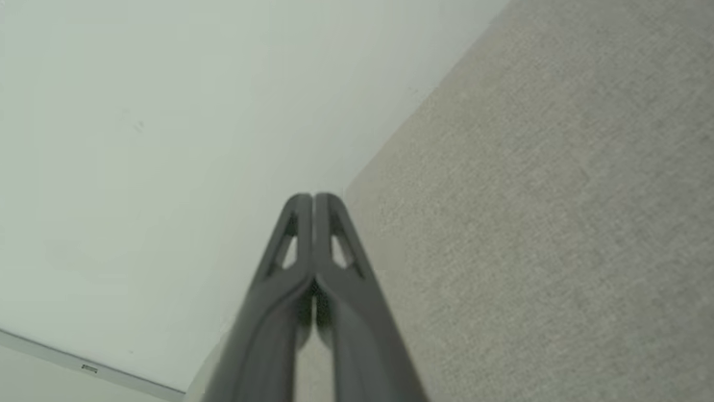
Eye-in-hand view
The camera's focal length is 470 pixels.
depth order point 576,247 vs point 328,149 - farther ... point 328,149
spatial distance point 140,301 to point 328,149 ... 509 millimetres
true distance point 246,102 to point 586,73 ... 499 millimetres
point 139,374 depth from viewpoint ... 1037 millimetres
distance point 139,374 to point 430,17 ... 965 millimetres
depth to point 246,102 ... 664 millimetres
camera depth of point 586,73 ... 259 millimetres
shallower of point 430,17 and point 140,301 ... point 430,17
